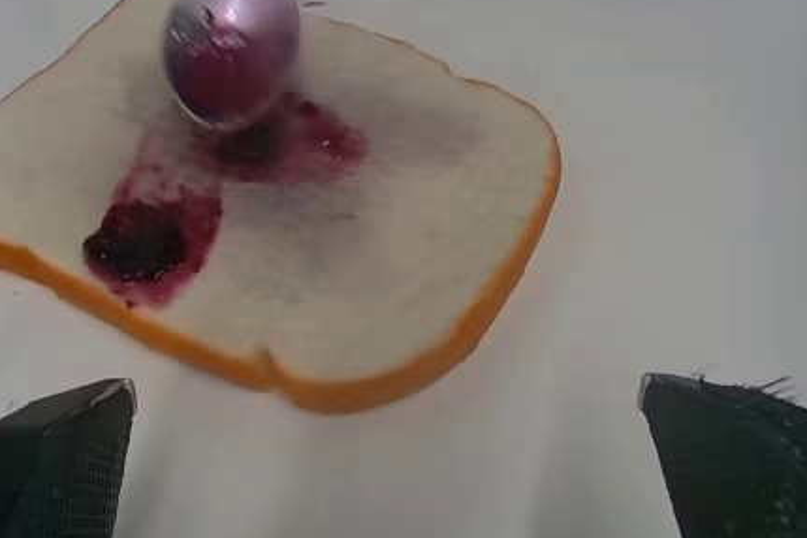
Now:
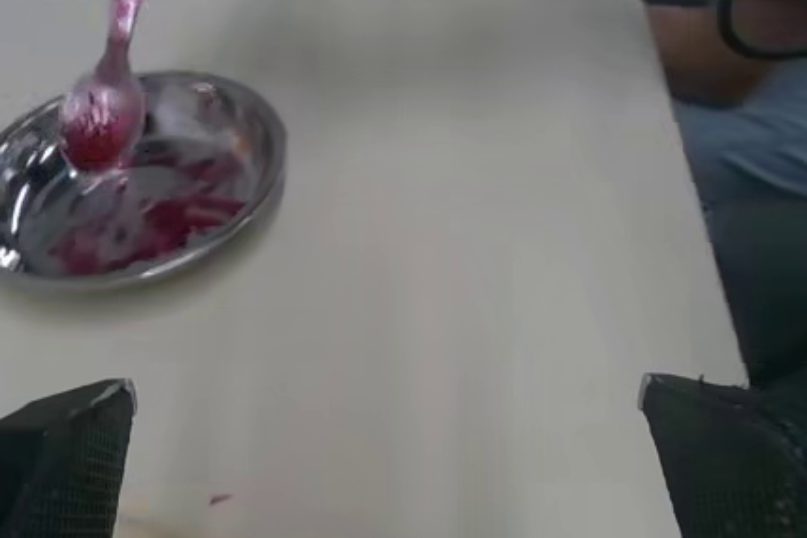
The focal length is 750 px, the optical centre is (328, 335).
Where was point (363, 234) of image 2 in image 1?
out of view
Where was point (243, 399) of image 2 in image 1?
out of view
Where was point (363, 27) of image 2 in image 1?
out of view
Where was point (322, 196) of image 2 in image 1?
out of view
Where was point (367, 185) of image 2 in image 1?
out of view
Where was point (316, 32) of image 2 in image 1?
out of view
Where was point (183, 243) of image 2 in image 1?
out of view
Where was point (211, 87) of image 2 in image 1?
out of view
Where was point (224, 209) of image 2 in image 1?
out of view
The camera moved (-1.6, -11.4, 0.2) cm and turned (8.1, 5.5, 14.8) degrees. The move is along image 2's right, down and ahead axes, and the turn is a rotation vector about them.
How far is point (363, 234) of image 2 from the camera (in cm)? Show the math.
Same point in image 1: out of view, so can't triangulate
Estimated depth ≈ 30.8 cm
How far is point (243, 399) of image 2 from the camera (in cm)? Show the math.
Same point in image 1: out of view, so can't triangulate
Estimated depth ≈ 26.1 cm
